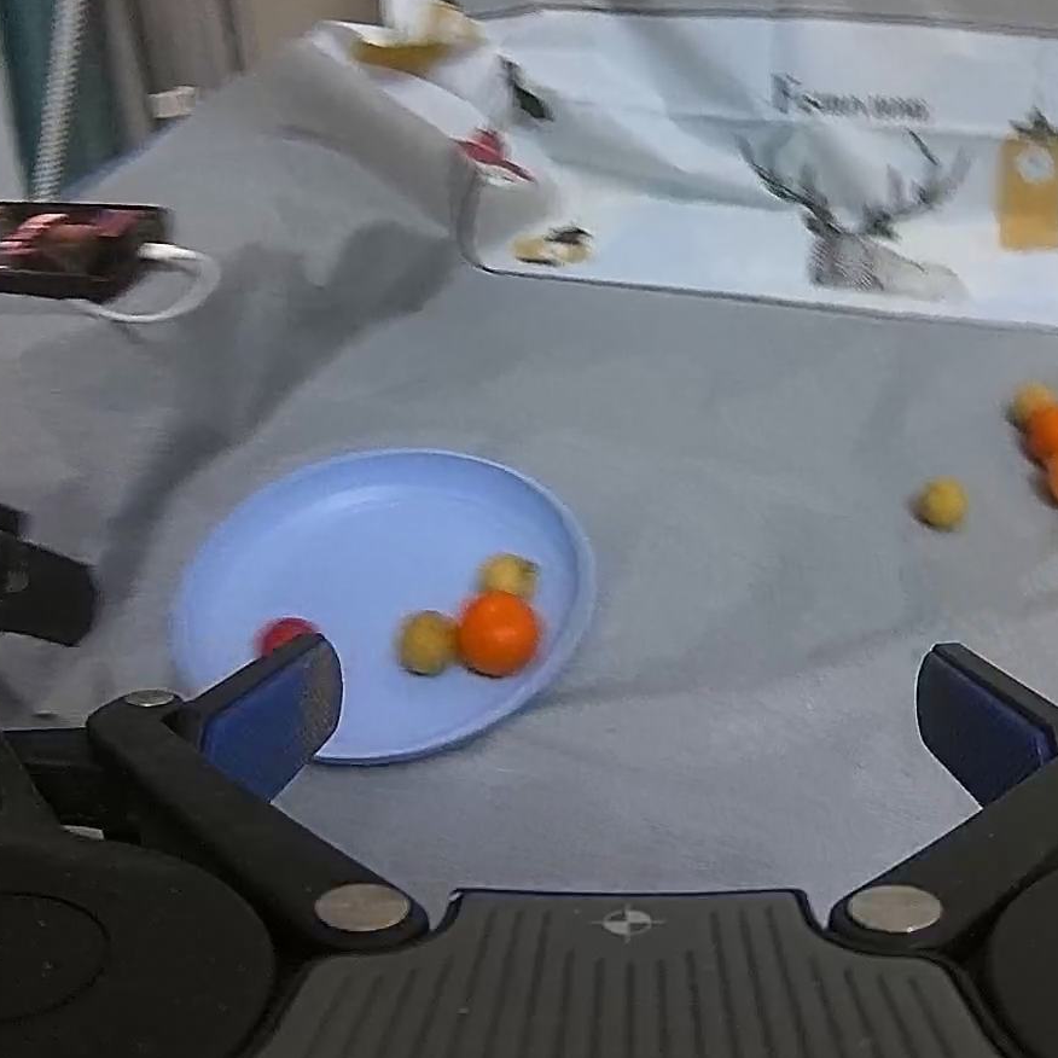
the way the blue plate at x=354, y=542 has to move sideways to be horizontally centred in the shot: right.
As the camera sees it, getting the blue plate at x=354, y=542 to the orange fruit at x=495, y=625 takes a move of 3 inches right, 1 inch down and 3 inches back.
